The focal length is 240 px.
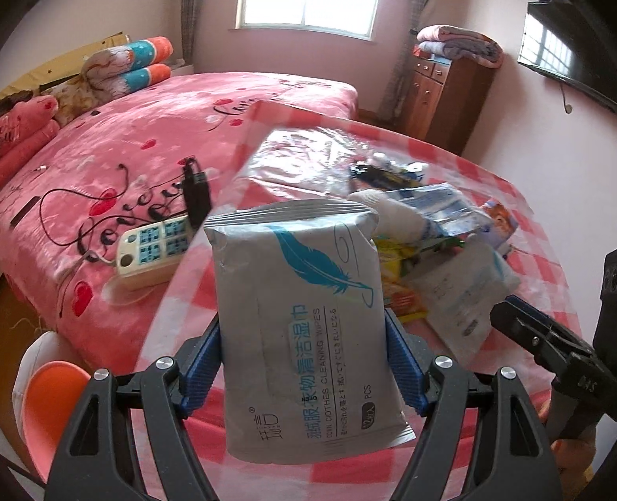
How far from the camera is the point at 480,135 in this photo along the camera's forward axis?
109.6 centimetres

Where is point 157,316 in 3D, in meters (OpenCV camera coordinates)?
(-0.119, 0.052, 0.159)

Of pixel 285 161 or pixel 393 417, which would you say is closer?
pixel 393 417

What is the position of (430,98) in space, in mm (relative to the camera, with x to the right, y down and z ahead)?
(819, -1012, 1234)

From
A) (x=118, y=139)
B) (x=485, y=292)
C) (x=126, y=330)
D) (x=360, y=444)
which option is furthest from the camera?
(x=118, y=139)

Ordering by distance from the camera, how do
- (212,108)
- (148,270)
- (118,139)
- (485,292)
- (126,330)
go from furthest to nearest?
(212,108)
(118,139)
(148,270)
(126,330)
(485,292)

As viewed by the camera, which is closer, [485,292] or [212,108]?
[485,292]

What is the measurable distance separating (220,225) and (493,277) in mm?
238

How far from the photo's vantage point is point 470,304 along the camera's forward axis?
17.9 cm

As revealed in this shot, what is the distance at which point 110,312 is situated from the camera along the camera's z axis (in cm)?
23.0

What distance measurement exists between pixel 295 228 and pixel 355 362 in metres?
0.066

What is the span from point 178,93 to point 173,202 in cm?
96.7

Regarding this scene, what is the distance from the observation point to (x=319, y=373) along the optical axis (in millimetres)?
94

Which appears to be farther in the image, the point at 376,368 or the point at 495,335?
the point at 495,335

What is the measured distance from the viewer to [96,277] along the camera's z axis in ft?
0.843

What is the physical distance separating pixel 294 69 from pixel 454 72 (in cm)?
165.8

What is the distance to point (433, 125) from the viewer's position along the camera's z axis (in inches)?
49.15

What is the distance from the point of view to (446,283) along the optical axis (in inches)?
7.39

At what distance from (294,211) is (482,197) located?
39.7 cm

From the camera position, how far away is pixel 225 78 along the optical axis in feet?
3.832

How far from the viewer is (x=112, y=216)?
0.337 metres

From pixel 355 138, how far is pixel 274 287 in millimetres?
366

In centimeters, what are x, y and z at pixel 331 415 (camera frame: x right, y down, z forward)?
(1.1, 7.4, 9.0)
